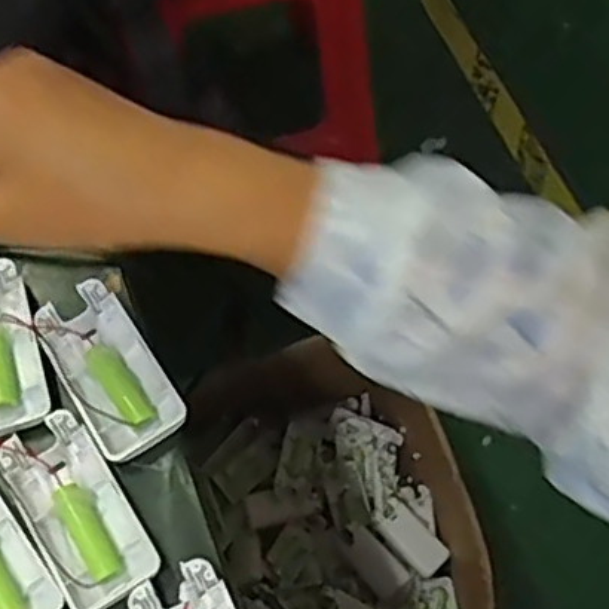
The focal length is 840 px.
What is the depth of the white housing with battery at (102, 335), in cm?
43.2
